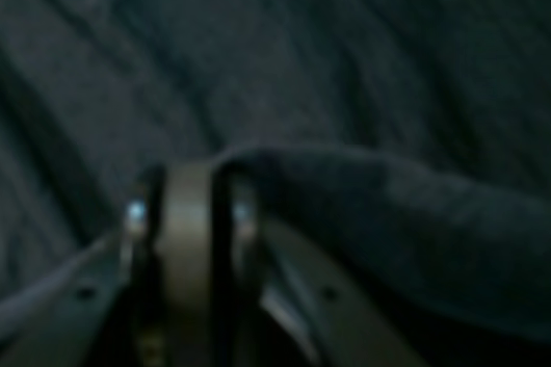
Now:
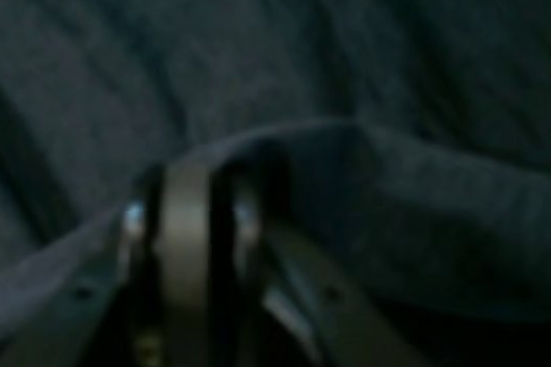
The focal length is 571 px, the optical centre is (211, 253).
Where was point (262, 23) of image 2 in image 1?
[297, 68]
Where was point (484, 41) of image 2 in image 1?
[497, 92]
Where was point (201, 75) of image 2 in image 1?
[239, 112]
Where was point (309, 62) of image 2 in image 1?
[339, 105]
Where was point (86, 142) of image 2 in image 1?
[132, 169]
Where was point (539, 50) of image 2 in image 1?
[545, 102]
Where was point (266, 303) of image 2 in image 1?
on the gripper
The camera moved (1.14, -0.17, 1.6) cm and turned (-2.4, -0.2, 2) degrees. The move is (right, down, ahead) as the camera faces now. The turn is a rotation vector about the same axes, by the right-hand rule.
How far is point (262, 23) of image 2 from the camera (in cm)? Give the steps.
Match in image 1: (297, 68)
Lens distortion: small
Corrected for the turn = (297, 68) rotated by (2.4, 0.2, -2) degrees = (293, 38)
Disparity in x = 293 - 262 = 31 px
Pixels from centre = 293 - 211 = 82 px
Depth = (focal length · move right - pixels from centre · move ahead) / disparity = (571 · 1.14 - 82 · 1.6) / 31 = (650.94 - 131.2) / 31 = 519.74 / 31 = 16.8 cm
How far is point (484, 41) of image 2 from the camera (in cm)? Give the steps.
Match in image 1: (497, 92)
Lens distortion: small
Corrected for the turn = (497, 92) rotated by (2.4, 0.2, -2) degrees = (497, 55)
Disparity in y = 55 - 41 = 14 px
Pixels from centre = 55 - 253 = -198 px
Depth = (focal length · move down - pixels from centre · move ahead) / disparity = (571 · (-0.17) - (-198) · 1.6) / 14 = (-97.07 - (-316.8)) / 14 = 219.73 / 14 = 15.7 cm
